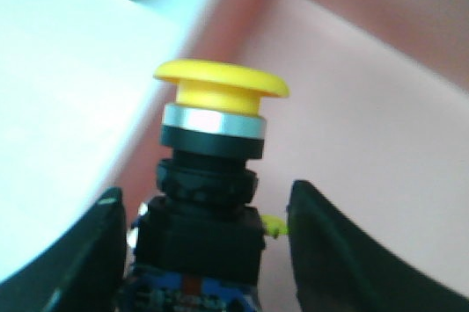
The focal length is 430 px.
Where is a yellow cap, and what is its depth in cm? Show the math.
Pixel: (214, 85)
Opposite edges: (154, 76), (284, 96)
Apparent span = sqrt((284 - 154)^2 + (96 - 76)^2) = 132 px
True span ≈ 3.3 cm
Distance = focal length * true span / apparent span = 430 * 3.3 / 132 = 10.8 cm
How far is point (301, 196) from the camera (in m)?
0.10
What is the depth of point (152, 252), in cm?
9.5
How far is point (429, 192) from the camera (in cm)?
27.5
